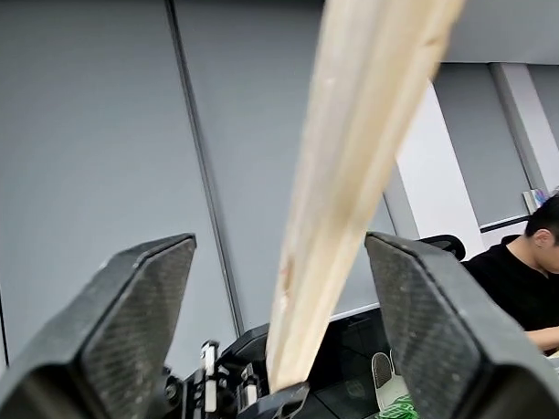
Which is more close to camera, the spot at 214,182 or the spot at 330,68? The spot at 330,68.
How much distance lies between the spot at 216,226 and the thin pale wooden stick at 353,124, point to point? Answer in cm. 147.5cm.
How far apart, point to point, are the spot at 227,392 and the spot at 332,281? Answer in cm. 15.8cm.
